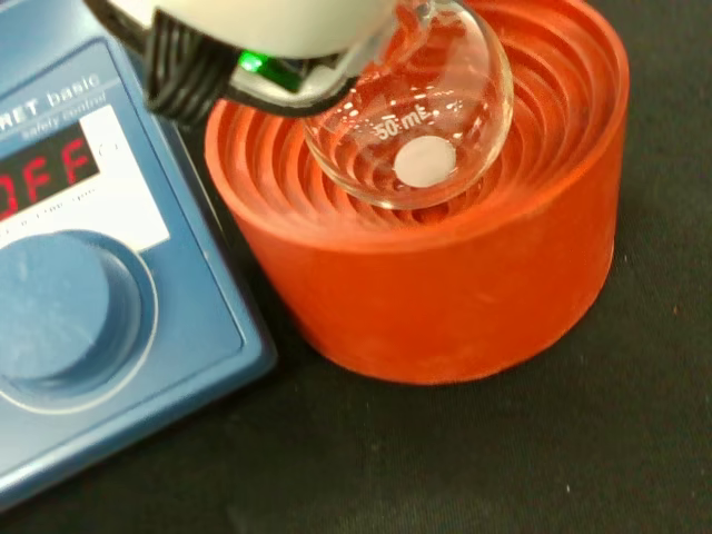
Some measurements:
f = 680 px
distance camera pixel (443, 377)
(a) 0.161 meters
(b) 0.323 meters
a
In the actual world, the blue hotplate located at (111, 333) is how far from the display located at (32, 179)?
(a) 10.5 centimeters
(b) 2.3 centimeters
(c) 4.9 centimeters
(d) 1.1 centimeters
c
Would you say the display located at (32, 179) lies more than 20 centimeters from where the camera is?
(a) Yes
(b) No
b
